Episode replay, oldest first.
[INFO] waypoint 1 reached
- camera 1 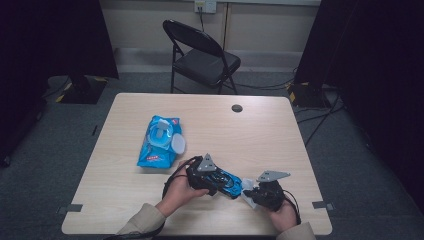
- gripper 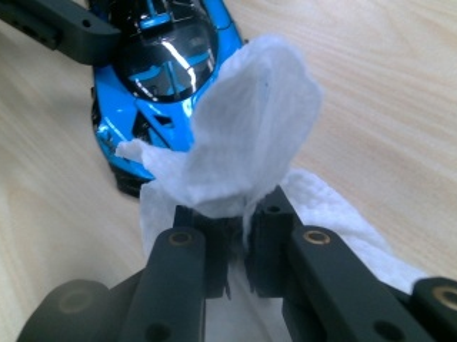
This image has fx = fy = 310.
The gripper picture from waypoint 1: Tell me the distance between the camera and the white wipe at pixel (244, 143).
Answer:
7.3 cm
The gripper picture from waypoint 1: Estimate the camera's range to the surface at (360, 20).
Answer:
15.6 cm
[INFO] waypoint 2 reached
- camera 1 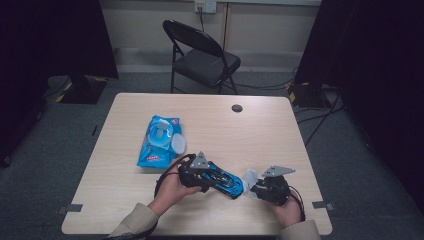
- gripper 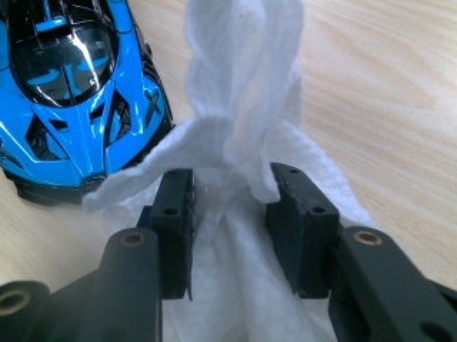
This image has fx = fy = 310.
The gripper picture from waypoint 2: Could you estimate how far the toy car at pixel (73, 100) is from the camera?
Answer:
11.0 cm
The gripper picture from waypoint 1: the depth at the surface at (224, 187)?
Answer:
7.4 cm
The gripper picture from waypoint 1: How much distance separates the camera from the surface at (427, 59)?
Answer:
14.1 cm
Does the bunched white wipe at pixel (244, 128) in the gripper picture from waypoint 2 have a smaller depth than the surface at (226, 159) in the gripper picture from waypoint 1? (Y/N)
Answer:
N
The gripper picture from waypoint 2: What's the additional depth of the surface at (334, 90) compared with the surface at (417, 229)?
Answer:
2.9 cm
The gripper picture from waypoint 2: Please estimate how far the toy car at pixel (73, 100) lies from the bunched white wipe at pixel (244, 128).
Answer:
6.4 cm
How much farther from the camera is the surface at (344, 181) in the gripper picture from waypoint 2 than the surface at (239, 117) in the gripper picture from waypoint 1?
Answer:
3.8 cm
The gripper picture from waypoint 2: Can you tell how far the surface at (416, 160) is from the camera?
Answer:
12.3 cm
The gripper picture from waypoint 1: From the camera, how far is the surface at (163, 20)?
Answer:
12.1 cm
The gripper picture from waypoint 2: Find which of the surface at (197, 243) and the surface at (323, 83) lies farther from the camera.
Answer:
The surface at (323, 83)
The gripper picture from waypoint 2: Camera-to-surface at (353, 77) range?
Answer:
14.3 cm
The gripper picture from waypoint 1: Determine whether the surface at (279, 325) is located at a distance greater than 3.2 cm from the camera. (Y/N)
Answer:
Y
